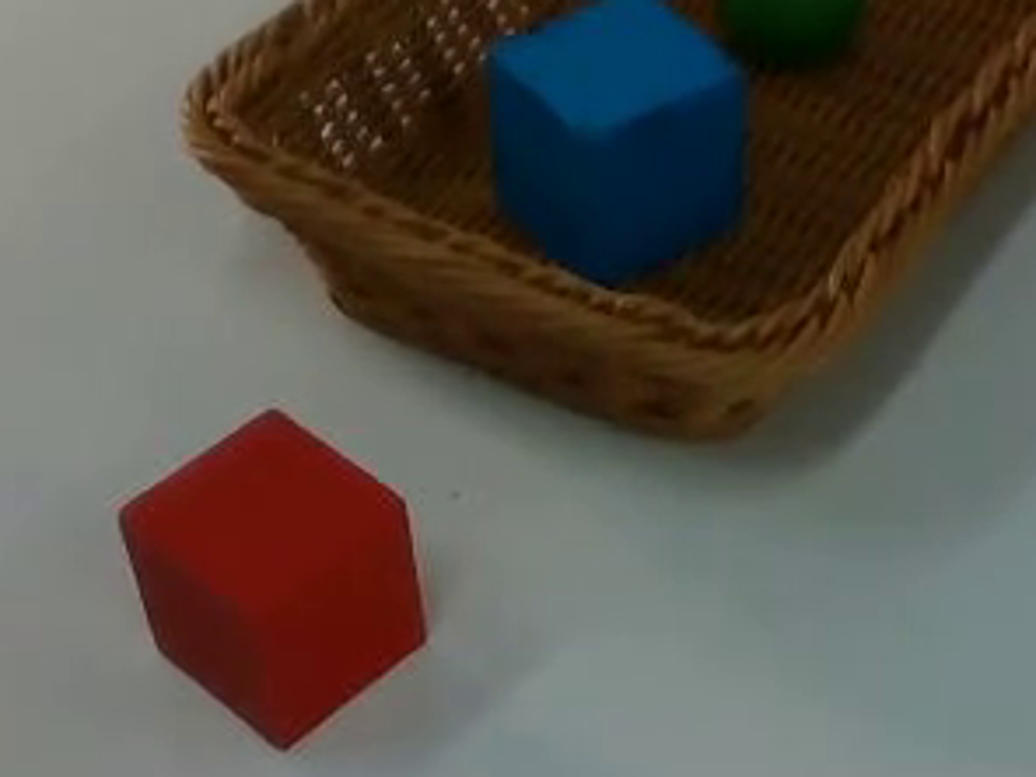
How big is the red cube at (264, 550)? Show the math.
Physical span ≈ 6.6 cm
Edges: (200, 457), (361, 690)
Span in pixels = sqrt((361 - 200)^2 + (690 - 457)^2) = 283 px
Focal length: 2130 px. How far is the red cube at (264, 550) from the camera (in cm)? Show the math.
Distance from the camera = focal length * physical span / span in pixels = 2130 * 6.6 / 283 = 49.7 cm
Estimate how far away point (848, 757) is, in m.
0.492
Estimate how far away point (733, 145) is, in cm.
57.0
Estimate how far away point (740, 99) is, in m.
0.561
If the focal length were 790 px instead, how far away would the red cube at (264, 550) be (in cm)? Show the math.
Distance from the camera = focal length * physical span / span in pixels = 790 * 6.6 / 283 = 18.4 cm
